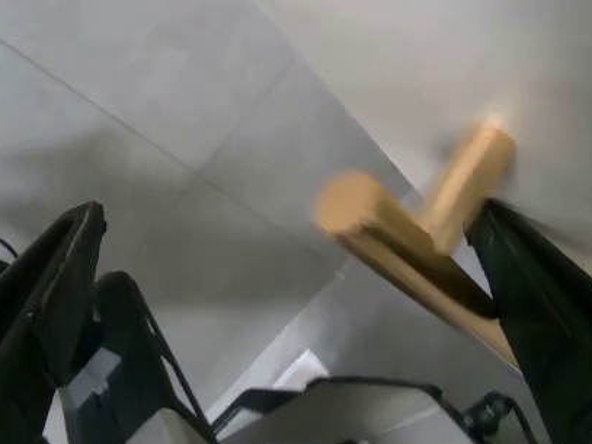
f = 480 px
### between the spot at [237, 302] and the spot at [102, 172] which is further from camera
[A] the spot at [102, 172]
[B] the spot at [237, 302]
[B]

### Which is at less depth: the spot at [239, 98] or the spot at [63, 53]?
[A] the spot at [239, 98]
[B] the spot at [63, 53]
[B]

### How far from the camera would you say the spot at [122, 2] is?
[A] 31.4 cm
[B] 80.4 cm
[C] 50.3 cm
[C]

### Give the range difference of the spot at [306, 351] relative to the spot at [445, 419].
[A] 44.3 cm
[B] 326.2 cm
[C] 86.1 cm
[D] 167.6 cm
[A]

### I need the actual distance from the spot at [63, 53] to the spot at [122, 2], not the on-screen one.
[A] 1.4 cm
[B] 8.7 cm
[C] 4.7 cm
[D] 2.5 cm
[B]

### Find the distance between the spot at [306, 351] and the spot at [445, 419].
[A] 89.1 cm
[B] 46.6 cm
[B]

### Give me the direct distance from the spot at [239, 98] to the spot at [102, 172].
[A] 71.5 cm
[B] 38.5 cm
[C] 20.8 cm
[D] 132.6 cm
[C]

